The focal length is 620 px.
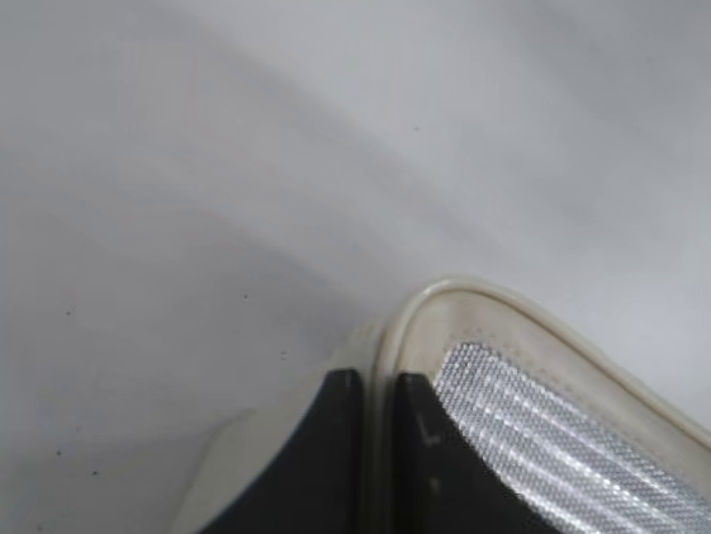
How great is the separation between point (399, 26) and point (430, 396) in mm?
290

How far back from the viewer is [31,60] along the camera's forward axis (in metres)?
0.26

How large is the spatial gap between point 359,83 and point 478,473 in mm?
273

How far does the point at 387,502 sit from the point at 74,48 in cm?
25.0

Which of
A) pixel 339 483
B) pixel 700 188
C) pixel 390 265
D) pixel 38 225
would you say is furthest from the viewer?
pixel 700 188

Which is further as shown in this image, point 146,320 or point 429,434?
point 146,320

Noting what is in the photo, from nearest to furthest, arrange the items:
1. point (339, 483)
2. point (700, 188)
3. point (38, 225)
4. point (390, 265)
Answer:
point (339, 483) → point (38, 225) → point (390, 265) → point (700, 188)

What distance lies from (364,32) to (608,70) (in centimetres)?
17.4

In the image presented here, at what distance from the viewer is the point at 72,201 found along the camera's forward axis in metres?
0.26

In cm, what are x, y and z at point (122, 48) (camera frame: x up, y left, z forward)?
(9.9, 10.5, 28.1)

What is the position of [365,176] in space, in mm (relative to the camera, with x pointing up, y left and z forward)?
(45, -5, 310)

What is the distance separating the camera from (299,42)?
319 mm

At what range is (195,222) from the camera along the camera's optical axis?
271 millimetres

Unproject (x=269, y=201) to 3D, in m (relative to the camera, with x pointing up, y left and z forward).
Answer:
(0.030, 0.040, 0.287)

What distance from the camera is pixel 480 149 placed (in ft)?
1.13

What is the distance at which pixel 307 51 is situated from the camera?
1.047 ft

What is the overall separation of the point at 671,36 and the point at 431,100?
8.70 inches

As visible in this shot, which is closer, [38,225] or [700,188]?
[38,225]

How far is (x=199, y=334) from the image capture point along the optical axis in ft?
0.85

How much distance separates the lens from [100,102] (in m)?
0.27

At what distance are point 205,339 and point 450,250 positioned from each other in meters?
0.13

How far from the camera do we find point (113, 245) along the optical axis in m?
0.26
